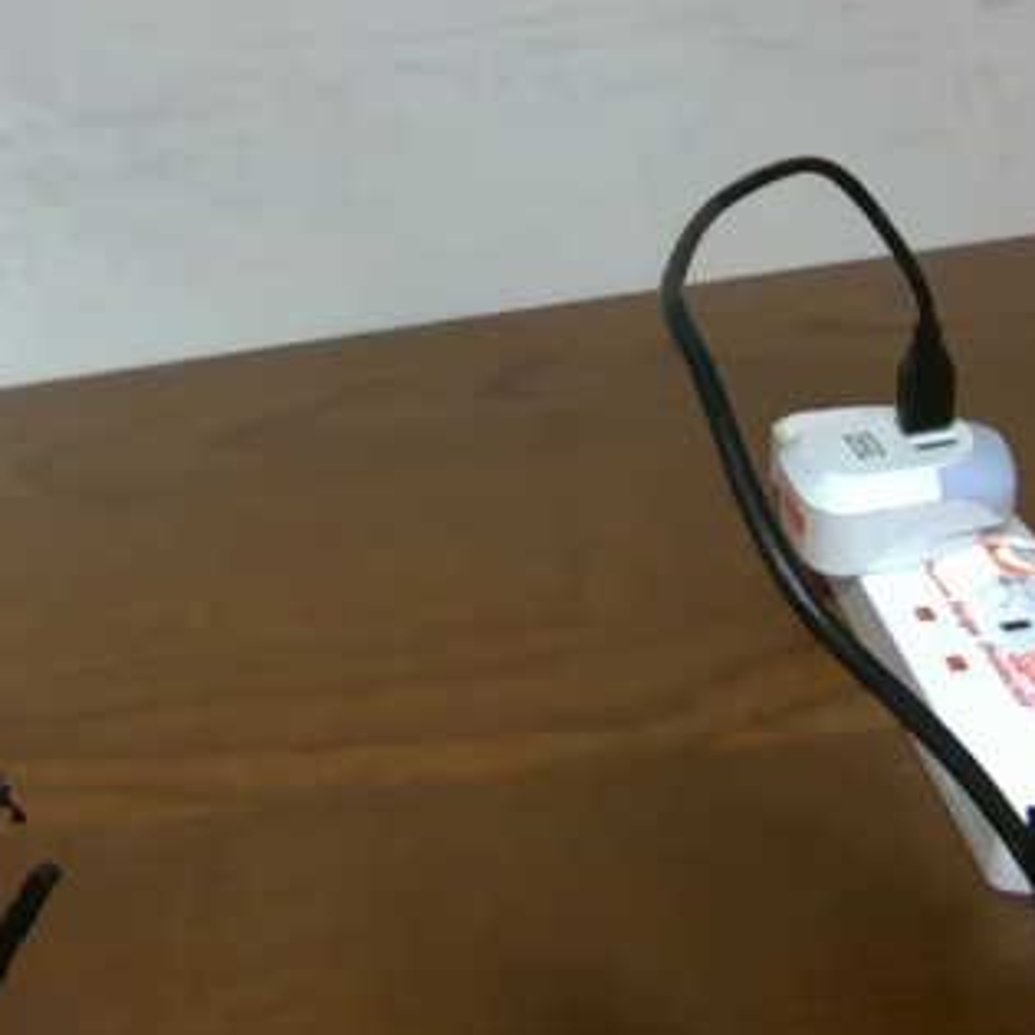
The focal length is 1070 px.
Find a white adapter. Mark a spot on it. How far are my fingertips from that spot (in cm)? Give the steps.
Where the fingertips would meet: at (487, 869), depth ≈ 9.5 cm
White adapter: at (888, 497), depth ≈ 32.5 cm
Forward = object depth - fingertip depth = 32.5 - 9.5 = 23.0 cm
Right of the fingertips ≈ 12.2 cm
Down from the fingertips ≈ -2.9 cm
Distance = √(forward² + right² + down²) = √(23.0² + 12.2² + (-2.9)²) = 26.2 cm
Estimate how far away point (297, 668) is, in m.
0.371
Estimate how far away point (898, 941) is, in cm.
25.0
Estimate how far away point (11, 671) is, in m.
0.394
